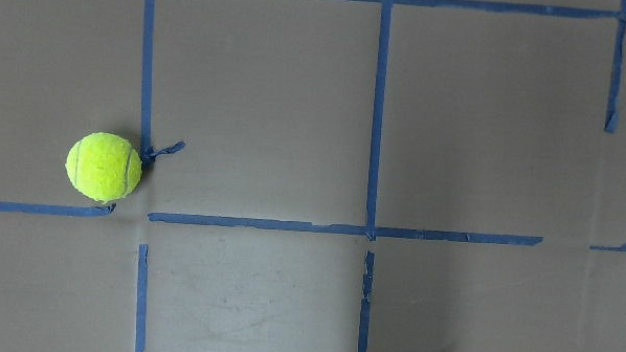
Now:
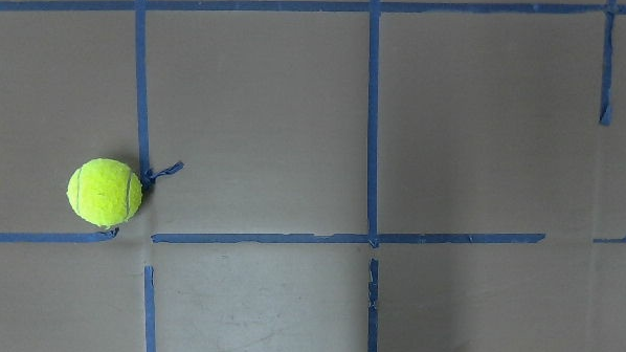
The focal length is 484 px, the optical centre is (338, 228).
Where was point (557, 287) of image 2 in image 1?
[551, 291]
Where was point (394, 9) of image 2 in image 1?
[406, 2]
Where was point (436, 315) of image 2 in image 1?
[428, 312]
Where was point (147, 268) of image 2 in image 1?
[141, 246]
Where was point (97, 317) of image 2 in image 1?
[89, 293]
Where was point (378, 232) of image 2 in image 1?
[376, 225]
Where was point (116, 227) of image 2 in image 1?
[113, 203]
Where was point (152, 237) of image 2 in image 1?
[148, 215]
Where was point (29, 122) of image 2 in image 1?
[32, 91]
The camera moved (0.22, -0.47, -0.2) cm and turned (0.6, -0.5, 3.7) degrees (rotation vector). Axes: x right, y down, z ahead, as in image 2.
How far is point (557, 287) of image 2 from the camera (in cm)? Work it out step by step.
Same point in image 1: (551, 291)
Lens distortion: small
With the camera's turn undone = (551, 291) rotated by (-0.6, 0.5, -3.7) degrees = (560, 282)
Shift in y = 282 - 287 = -5 px, too small to triangulate
Depth ≈ 52.7 cm
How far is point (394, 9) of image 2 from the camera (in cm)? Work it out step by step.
Same point in image 1: (406, 2)
Lens distortion: small
With the camera's turn undone = (406, 2) rotated by (-0.6, 0.5, -3.7) degrees = (395, 4)
Shift in y = 4 - 9 = -5 px, too small to triangulate
Depth ≈ 49.7 cm
